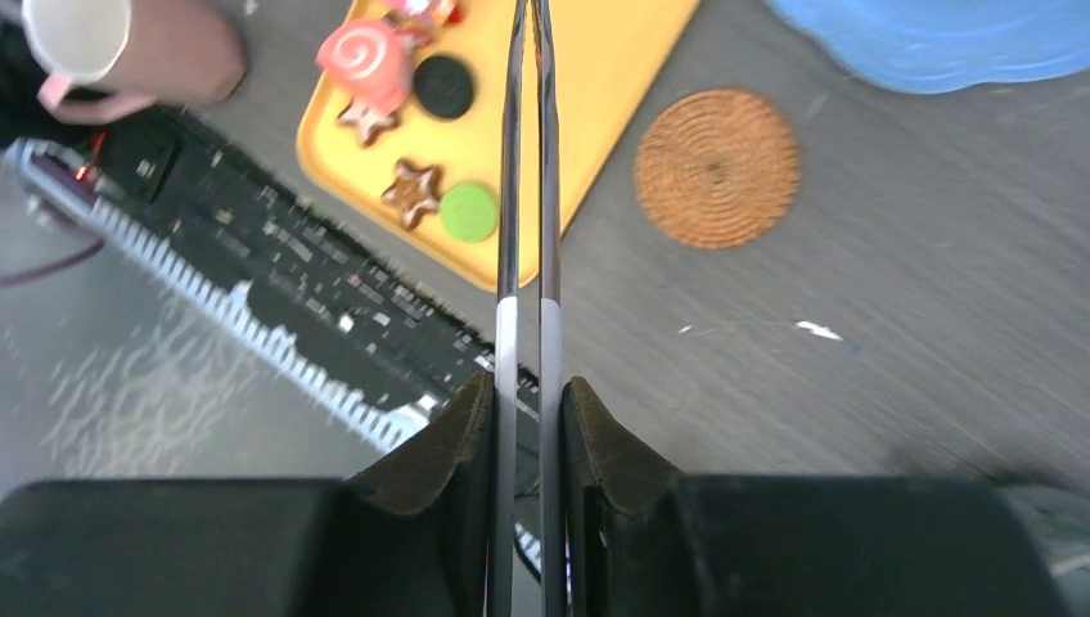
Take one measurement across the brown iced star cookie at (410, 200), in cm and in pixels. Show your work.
True size ≈ 4.6 cm
Edge pixels: (404, 227), (418, 167)
Apparent size = √((418 − 404)² + (227 − 167)²) = 62 px
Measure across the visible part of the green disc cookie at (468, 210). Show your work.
True size ≈ 4.3 cm
Edge pixels: (468, 183), (468, 242)
Apparent size = 242 − 183 = 59 px
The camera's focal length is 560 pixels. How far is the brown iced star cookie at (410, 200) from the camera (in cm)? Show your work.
Depth = focal length × true size / apparent size = 560 × 4.6 / 62 = 41.5 cm
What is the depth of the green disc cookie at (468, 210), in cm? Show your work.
Depth = focal length × true size / apparent size = 560 × 4.3 / 59 = 40.8 cm
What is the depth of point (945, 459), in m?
0.378
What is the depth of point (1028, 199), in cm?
34.3
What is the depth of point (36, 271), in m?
0.526
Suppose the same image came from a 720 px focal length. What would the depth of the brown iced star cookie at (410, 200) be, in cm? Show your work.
Depth = focal length × true size / apparent size = 720 × 4.6 / 62 = 53.4 cm
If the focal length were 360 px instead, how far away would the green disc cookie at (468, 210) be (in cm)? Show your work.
Depth = focal length × true size / apparent size = 360 × 4.3 / 59 = 26.2 cm
